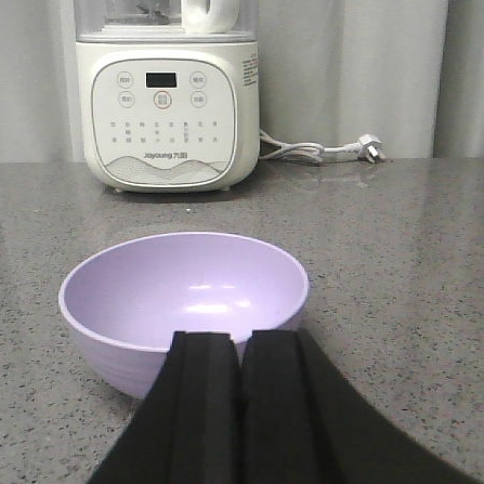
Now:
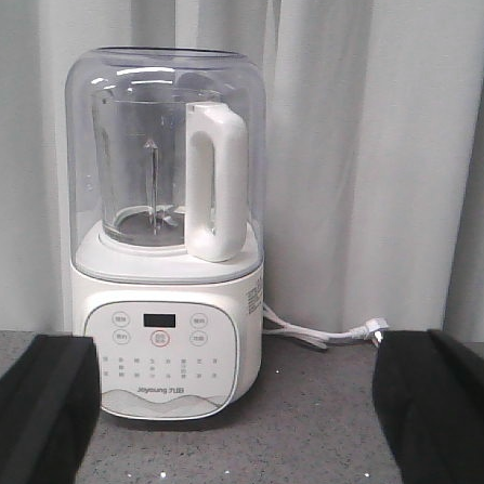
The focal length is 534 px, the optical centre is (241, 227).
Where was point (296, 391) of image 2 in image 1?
[293, 183]
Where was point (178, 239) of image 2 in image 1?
[175, 23]
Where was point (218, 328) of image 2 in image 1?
[216, 88]
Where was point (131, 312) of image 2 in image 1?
[134, 71]
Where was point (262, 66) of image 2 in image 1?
out of view
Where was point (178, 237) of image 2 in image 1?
[175, 23]
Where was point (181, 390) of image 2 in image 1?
[184, 155]
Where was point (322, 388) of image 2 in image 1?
[318, 181]
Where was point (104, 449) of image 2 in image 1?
[115, 211]
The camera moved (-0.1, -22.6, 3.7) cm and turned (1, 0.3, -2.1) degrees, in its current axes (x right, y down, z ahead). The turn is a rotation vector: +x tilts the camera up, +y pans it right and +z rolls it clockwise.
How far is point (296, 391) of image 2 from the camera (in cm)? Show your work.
Same point in image 1: (293, 183)
Lens distortion: small
Corrected for the turn = (293, 183) rotated by (-1, -0.3, 2.1) degrees = (292, 194)
Parallax in y = 194 - 391 = -197 px
Pixels from centre = 194 - 227 = -33 px
Depth = (focal length · move down - pixels from centre · move ahead) / parallax = (534 · (-22.6) - (-33) · 3.7) / (-197) = (-12068.4 - (-122.1)) / (-197) = -11946.3 / (-197) = 60.6 cm
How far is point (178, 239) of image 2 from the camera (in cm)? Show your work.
Same point in image 1: (175, 23)
Lens distortion: small
Corrected for the turn = (175, 23) rotated by (-1, -0.3, 2.1) degrees = (180, 31)
Parallax in y = 31 - 239 = -208 px
Pixels from centre = 31 - 227 = -196 px
Depth = (focal length · move down - pixels from centre · move ahead) / parallax = (534 · (-22.6) - (-196) · 3.7) / (-208) = (-12068.4 - (-725.2)) / (-208) = -11343.2 / (-208) = 54.5 cm
